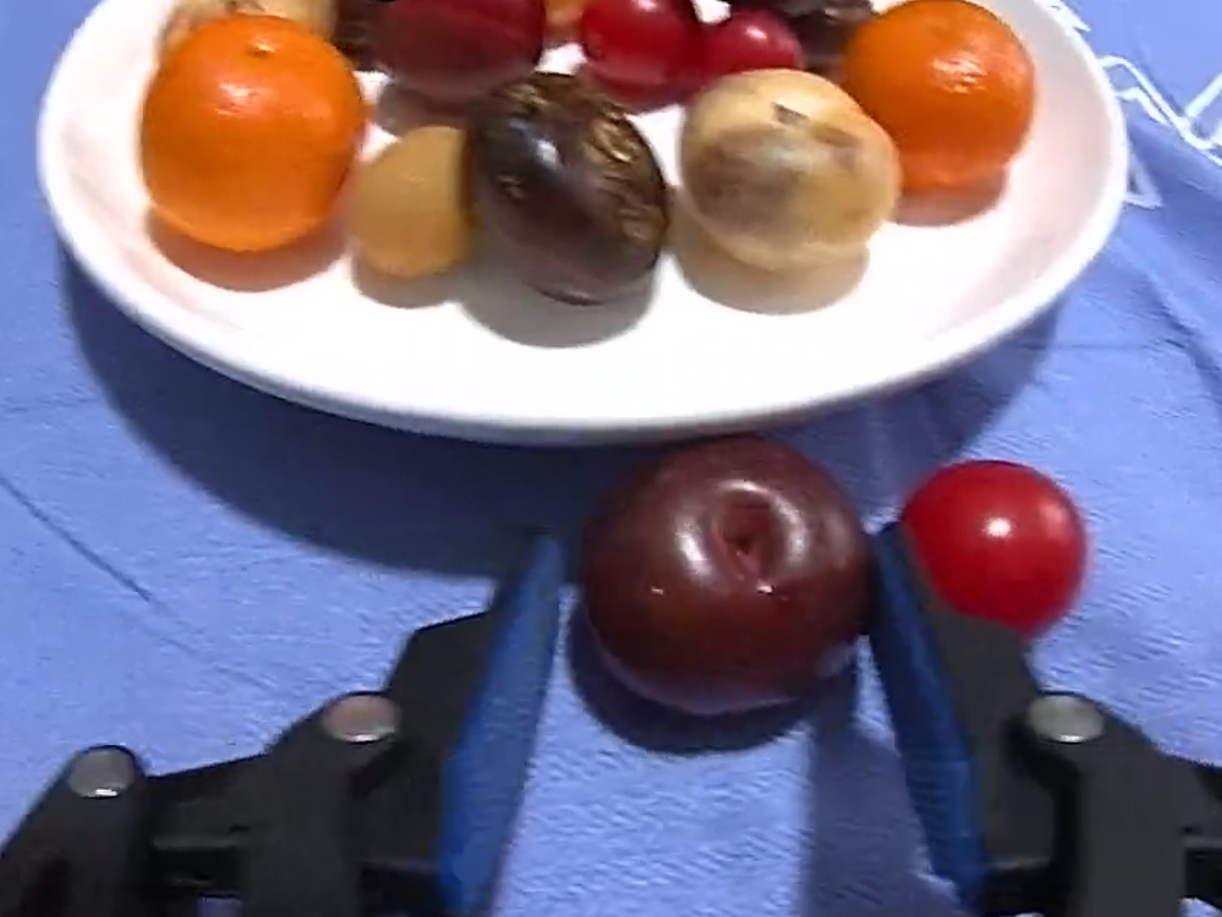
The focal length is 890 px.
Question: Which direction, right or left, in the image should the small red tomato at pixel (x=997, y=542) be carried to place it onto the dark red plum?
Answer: left

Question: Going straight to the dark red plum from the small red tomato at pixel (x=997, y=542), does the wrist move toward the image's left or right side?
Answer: left

